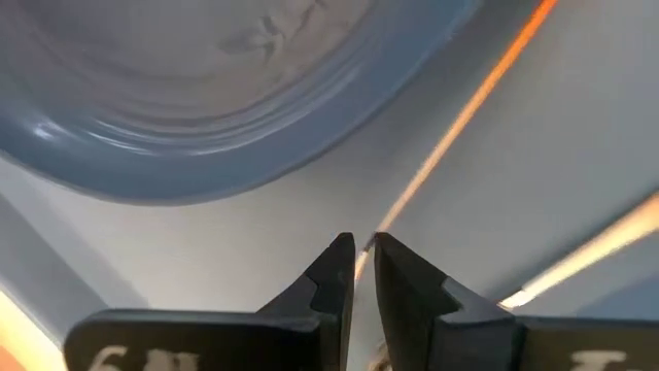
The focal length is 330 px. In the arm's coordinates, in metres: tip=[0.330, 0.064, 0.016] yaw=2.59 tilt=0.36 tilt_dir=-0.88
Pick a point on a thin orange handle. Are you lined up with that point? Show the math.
Thin orange handle: at (453, 130)
Spot straight below the gripper: (372, 234)
Offset right in the picture: about 0.025 m
Offset up in the picture: about 0.038 m
Picture right, in the arm's axes = (cos(yaw), sin(yaw)) = (cos(2.59), sin(2.59)) = (-0.852, 0.524)
Picture up, in the arm's axes = (-sin(yaw), cos(yaw)) = (-0.524, -0.852)
Move = offset right * picture right + offset up * picture up = 0.025 * (-0.852, 0.524) + 0.038 * (-0.524, -0.852) = (-0.041, -0.019) m
Target = tip + move = (0.330, 0.064) + (-0.041, -0.019) = (0.289, 0.045) m
Distance to move = sqrt((-0.041)^2 + (-0.019)^2) = 0.045 m
Lined up (within 0.02 m)? 0.045 >= 0.02, so no
